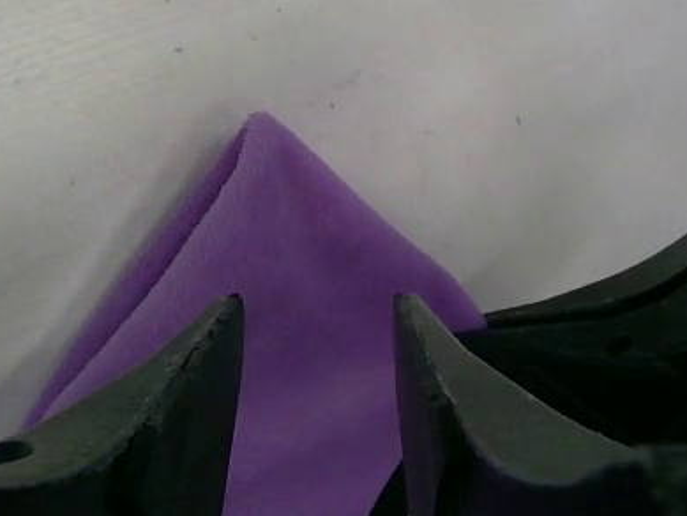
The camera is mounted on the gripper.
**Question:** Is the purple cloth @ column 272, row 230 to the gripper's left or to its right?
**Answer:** left

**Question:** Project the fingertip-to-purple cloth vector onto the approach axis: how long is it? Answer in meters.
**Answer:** around 0.067 m

